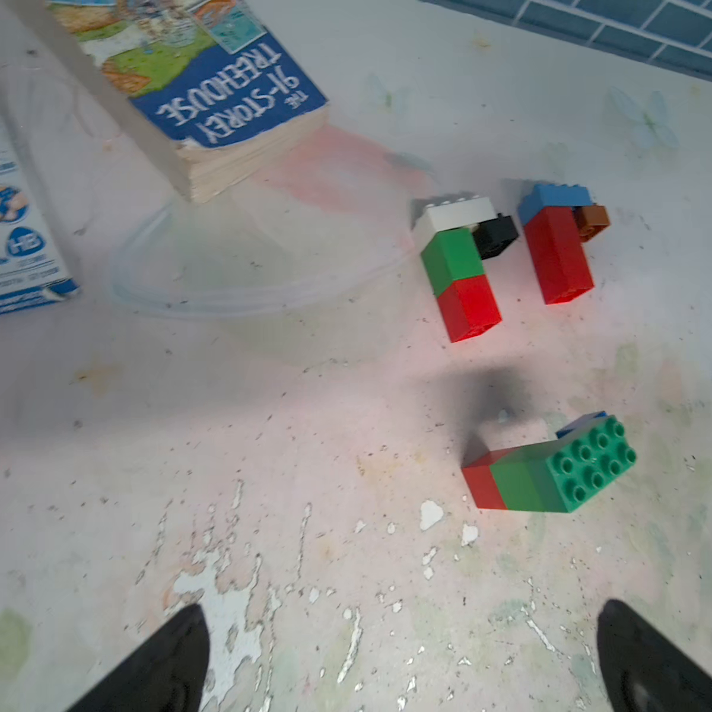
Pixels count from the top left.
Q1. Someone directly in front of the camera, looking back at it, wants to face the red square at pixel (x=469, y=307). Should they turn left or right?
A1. Left.

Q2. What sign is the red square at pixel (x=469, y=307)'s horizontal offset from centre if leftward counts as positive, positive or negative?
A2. Negative.

